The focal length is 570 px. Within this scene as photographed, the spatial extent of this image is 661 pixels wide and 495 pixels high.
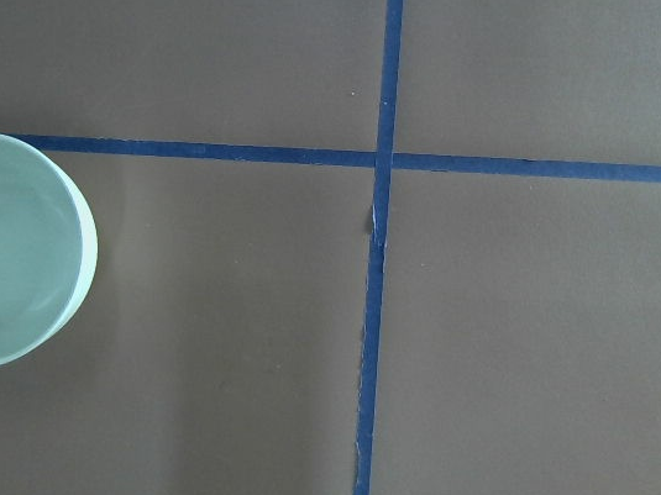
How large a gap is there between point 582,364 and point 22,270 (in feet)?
1.178

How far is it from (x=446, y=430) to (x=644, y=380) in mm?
121

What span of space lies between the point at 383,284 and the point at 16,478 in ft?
0.901

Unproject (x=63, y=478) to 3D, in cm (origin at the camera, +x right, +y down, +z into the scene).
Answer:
(-17.5, 15.2, 37.4)

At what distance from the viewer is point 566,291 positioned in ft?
1.156

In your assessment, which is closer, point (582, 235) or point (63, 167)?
point (582, 235)

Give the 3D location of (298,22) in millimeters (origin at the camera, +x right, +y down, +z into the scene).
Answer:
(-21, -145, 364)

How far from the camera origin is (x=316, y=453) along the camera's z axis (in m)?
0.363

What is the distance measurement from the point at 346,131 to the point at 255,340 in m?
0.145

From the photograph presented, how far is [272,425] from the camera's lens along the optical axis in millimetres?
365

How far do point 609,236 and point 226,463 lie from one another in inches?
10.89

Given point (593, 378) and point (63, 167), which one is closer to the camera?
point (593, 378)

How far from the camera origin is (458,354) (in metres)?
0.357

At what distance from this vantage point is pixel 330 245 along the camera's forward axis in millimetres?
363

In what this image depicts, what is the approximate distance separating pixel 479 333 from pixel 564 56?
179mm

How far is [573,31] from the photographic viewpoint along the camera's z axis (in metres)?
0.353

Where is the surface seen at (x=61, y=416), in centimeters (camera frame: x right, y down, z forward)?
(-17.8, 11.2, 37.5)

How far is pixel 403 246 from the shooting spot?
0.359m

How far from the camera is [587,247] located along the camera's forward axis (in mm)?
352

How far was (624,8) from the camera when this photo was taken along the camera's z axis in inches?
13.81
